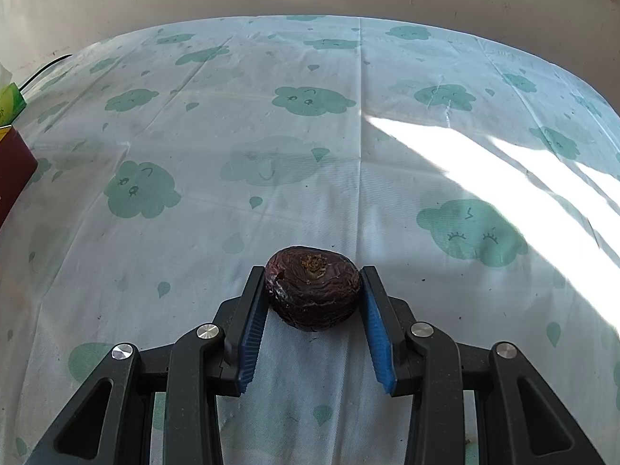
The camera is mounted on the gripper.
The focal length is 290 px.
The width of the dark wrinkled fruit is 3.5 cm.
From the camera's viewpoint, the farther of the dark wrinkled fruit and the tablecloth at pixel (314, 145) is the tablecloth.
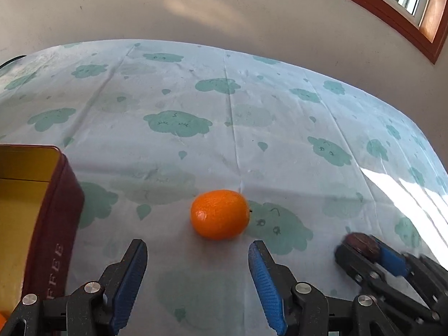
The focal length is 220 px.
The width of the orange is 4.1 cm.
